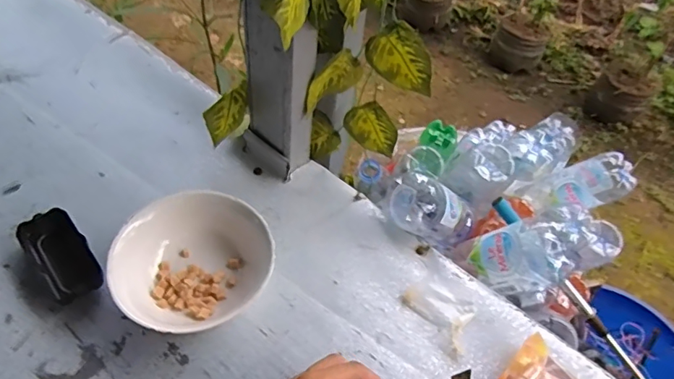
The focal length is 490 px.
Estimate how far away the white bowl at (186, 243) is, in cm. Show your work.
Edge pixels: (106, 262), (274, 262)
Actual span ≈ 17.1 cm
Span in pixels = 274 - 106 = 168 px
Depth = focal length · actual span / span in pixels = 490 · 17.1 / 168 = 49.9 cm
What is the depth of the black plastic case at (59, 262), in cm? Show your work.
Edge pixels: (34, 215), (87, 294)
Actual span ≈ 9.8 cm
Span in pixels = √((87 - 34)² + (294 - 215)²) = 95 px
Depth = focal length · actual span / span in pixels = 490 · 9.8 / 95 = 50.5 cm
